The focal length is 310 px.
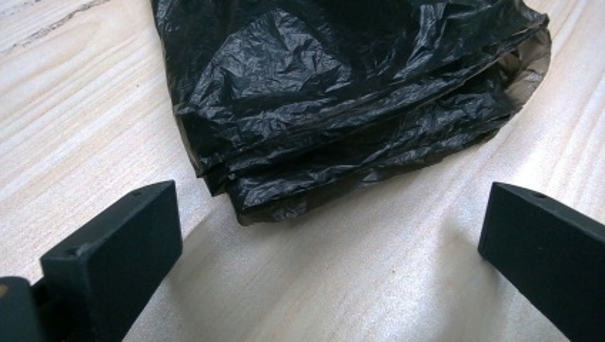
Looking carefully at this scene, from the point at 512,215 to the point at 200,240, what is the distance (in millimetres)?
89

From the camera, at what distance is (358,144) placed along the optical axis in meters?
0.086

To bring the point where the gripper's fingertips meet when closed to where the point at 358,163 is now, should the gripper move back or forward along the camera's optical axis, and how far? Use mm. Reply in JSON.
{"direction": "back", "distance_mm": 28}

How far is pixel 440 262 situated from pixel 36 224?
0.132 meters

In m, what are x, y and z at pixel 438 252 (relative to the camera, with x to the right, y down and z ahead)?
(0.044, 0.026, 0.099)

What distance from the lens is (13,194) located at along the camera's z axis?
106mm

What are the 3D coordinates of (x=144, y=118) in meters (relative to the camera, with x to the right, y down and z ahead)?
(-0.062, -0.020, 0.121)

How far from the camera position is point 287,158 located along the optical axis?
8.0 centimetres

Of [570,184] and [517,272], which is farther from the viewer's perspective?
[570,184]

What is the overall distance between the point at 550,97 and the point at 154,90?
163mm

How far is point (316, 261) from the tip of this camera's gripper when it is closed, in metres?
0.027

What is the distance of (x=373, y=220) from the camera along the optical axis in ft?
0.340

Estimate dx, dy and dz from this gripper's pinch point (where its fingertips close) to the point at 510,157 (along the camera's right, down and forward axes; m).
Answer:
(0.068, -0.013, 0.001)

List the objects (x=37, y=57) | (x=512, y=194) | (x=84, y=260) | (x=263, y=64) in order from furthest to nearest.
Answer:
(x=37, y=57) > (x=263, y=64) > (x=512, y=194) > (x=84, y=260)

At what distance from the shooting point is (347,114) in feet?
0.257

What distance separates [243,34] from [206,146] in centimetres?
4.4

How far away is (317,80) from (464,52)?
40 millimetres

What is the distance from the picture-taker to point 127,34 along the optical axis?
0.464 ft

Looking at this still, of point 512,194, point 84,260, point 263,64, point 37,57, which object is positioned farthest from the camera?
point 37,57

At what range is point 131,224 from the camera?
6.3 cm

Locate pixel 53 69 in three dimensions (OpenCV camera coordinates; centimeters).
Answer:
(-10.7, -4.4, 13.2)

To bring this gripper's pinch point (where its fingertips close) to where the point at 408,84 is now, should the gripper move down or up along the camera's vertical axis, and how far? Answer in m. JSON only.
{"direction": "up", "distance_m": 0.030}

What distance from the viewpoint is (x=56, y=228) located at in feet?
0.331

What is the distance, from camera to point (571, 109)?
0.409 feet

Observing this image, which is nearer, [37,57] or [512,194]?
[512,194]

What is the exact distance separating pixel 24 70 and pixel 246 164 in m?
0.124
